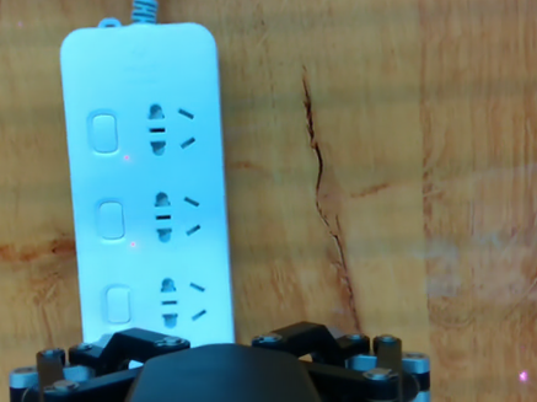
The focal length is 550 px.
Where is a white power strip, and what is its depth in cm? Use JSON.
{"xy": [139, 69], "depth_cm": 26.1}
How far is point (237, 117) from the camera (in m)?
0.293
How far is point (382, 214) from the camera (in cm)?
29.7
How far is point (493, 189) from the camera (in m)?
0.295
